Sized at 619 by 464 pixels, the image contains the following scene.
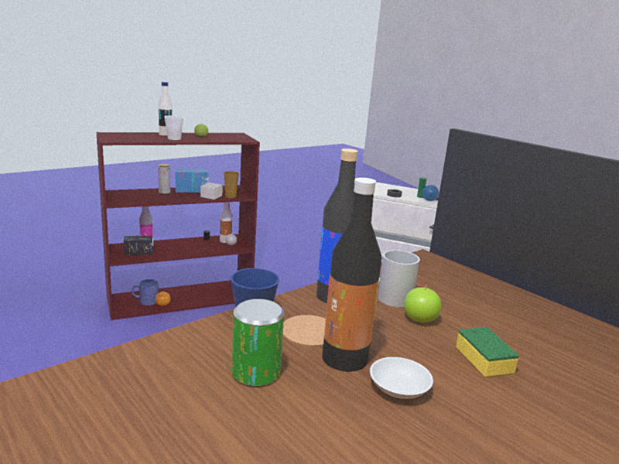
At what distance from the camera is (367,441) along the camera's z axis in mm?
678

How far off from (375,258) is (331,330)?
0.14m

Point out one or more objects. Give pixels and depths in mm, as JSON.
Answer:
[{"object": "bowl", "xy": [401, 377], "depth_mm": 809}, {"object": "cup", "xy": [254, 281], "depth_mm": 982}, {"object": "sponge", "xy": [487, 351], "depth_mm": 841}, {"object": "can", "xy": [257, 342], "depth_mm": 737}]

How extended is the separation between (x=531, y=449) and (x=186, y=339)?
1.788ft

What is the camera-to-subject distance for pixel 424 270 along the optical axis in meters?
1.23

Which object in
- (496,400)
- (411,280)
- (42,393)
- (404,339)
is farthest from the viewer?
(411,280)

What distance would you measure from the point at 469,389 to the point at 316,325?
0.28 m

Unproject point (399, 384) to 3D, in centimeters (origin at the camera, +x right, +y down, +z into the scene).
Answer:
(13.7, 23.3, 79.2)

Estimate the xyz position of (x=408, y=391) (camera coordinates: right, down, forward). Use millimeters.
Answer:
(149, 239, 777)

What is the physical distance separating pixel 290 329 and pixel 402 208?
3.981ft

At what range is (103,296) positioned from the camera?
2.58m

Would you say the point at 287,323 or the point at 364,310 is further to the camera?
the point at 287,323

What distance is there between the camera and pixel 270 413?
0.71 metres

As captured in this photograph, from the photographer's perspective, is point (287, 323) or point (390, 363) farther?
point (287, 323)

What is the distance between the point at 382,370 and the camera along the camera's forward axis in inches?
31.94

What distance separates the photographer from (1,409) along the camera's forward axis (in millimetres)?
682

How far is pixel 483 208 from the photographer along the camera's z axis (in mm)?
1261

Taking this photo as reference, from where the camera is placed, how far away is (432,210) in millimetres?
1994
